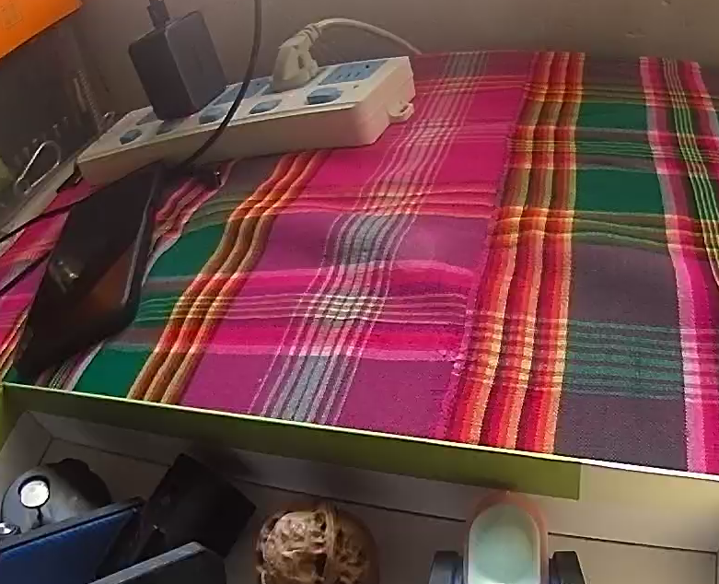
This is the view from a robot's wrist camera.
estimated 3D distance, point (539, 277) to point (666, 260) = 1.8 inches
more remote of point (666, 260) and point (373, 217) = point (373, 217)
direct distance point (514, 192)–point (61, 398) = 7.5 inches
